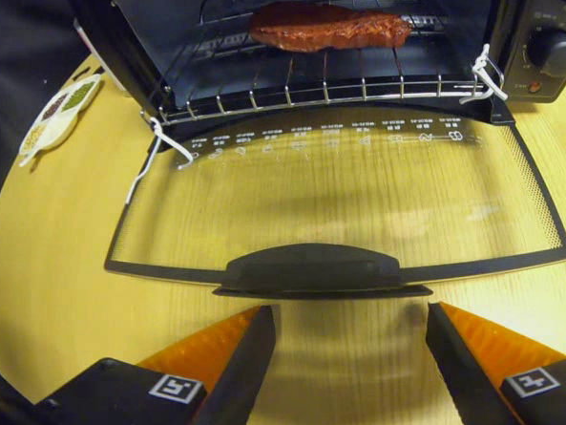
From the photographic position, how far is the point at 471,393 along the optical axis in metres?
0.072

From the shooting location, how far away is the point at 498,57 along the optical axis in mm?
141

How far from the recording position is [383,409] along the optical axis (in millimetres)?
138

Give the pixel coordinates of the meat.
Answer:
(329, 28)

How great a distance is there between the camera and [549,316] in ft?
0.414

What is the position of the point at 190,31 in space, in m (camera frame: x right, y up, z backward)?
(-0.099, 0.190, -0.242)

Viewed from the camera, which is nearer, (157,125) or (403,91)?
(403,91)

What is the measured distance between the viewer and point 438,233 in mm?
170

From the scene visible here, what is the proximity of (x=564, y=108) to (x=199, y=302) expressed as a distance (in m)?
0.346

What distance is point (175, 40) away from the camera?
220 millimetres

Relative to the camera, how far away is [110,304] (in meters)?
0.219

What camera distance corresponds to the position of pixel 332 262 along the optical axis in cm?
17.6

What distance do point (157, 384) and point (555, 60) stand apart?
0.887ft

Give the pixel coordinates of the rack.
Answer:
(308, 81)

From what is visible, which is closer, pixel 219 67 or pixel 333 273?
pixel 333 273

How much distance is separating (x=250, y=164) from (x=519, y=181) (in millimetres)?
195

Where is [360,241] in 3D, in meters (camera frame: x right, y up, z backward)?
(0.046, -0.020, -0.183)

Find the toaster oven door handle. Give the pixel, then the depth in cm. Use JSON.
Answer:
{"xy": [313, 270], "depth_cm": 17.6}

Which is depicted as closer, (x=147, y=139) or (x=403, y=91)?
(x=403, y=91)

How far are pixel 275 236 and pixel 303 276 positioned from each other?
0.039 m
